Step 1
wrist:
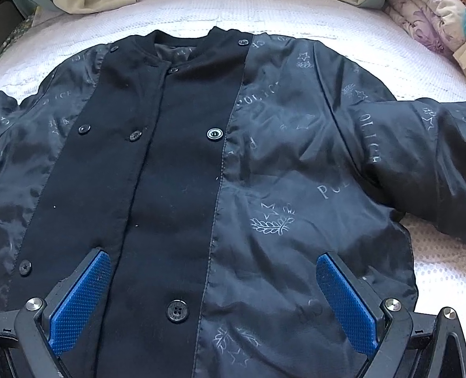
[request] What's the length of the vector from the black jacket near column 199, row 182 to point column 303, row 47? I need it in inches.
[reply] 8.1 in
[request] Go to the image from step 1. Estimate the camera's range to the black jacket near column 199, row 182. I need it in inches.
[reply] 7.6 in
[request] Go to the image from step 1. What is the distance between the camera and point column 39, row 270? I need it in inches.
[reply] 5.8 in
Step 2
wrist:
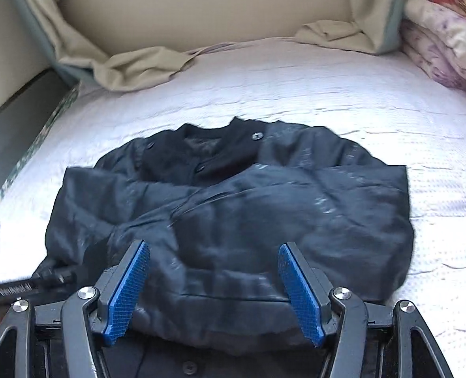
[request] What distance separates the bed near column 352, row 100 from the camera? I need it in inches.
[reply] 15.7 in
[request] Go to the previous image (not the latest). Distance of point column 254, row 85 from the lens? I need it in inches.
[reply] 10.0 in
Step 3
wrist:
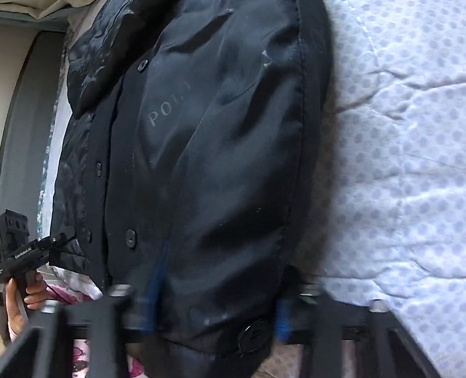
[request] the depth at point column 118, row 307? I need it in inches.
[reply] 2.7 in
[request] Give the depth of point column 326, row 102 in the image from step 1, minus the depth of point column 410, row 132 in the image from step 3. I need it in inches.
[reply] 5.2 in
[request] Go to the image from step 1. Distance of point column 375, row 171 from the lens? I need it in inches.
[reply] 6.4 in
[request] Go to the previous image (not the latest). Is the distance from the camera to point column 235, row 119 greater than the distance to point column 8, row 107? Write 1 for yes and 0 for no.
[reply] 0
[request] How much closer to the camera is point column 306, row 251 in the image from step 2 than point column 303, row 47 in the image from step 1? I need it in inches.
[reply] 3.2 in
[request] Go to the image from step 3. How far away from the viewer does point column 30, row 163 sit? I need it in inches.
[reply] 30.6 in
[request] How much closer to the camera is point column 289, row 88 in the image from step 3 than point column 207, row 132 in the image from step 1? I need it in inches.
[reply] 5.7 in
